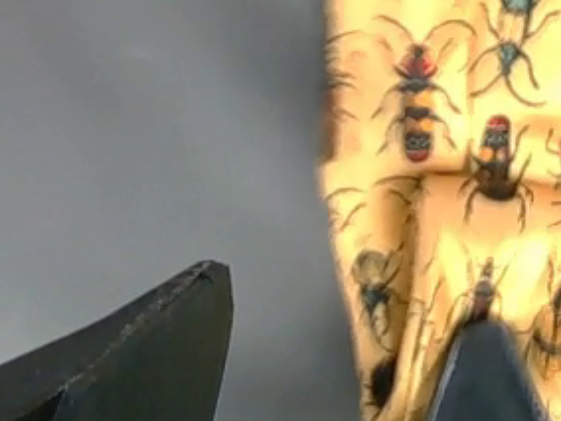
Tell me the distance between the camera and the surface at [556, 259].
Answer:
0.183 m.
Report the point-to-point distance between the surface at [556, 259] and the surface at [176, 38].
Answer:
0.106 m.
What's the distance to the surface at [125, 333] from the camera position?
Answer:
0.112 m.
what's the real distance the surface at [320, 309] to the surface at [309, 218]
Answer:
0.028 m.
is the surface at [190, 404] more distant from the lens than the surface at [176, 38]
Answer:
No.
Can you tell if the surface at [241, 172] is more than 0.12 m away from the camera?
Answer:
Yes.
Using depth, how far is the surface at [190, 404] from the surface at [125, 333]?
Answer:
0.024 m.
